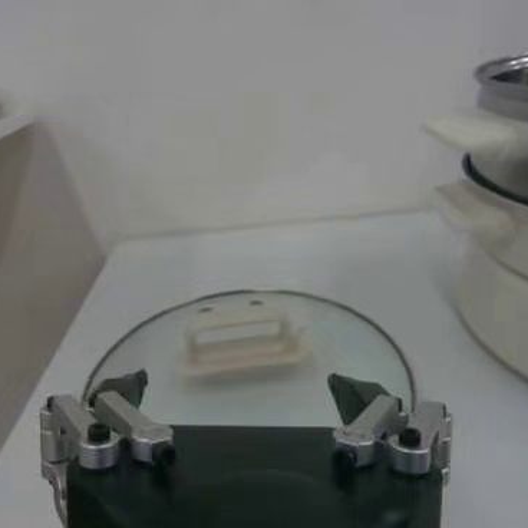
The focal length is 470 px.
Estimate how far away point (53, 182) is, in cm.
66.9
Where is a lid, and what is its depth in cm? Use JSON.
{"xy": [238, 352], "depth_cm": 39.0}
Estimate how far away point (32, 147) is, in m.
0.646
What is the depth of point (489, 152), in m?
0.304
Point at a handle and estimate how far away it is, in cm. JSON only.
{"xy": [474, 217], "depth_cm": 33.9}
